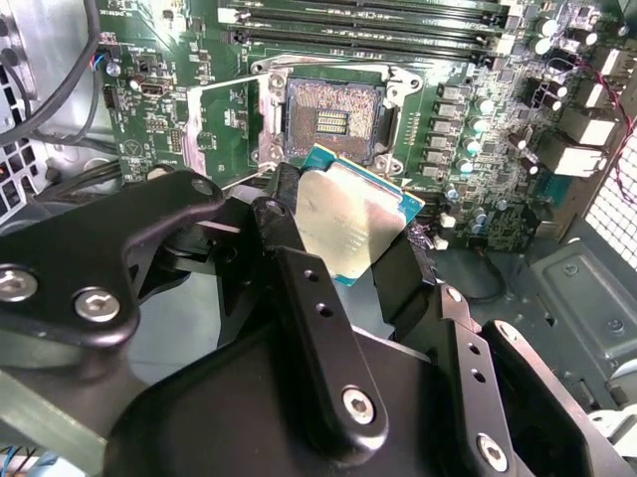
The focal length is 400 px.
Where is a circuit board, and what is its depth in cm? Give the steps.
Pixel: (441, 94)
Endpoints: (112, 125), (612, 125)
Size in pixels = 612 - 112 = 500 px
Real size ≈ 30.4 cm
Distance = focal length × real size / size in pixels = 400 × 30.4 / 500 = 24.3 cm
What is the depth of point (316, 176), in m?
0.132
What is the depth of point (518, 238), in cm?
30.1
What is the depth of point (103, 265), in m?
0.071
